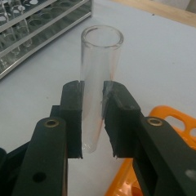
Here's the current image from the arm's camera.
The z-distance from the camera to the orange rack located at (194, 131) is 16 cm.
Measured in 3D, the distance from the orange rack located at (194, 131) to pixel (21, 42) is 23 cm.
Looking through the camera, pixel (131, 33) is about 33 cm away.
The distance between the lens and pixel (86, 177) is 17 cm.
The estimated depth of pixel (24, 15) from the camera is 21 cm.
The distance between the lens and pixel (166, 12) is 42 cm.
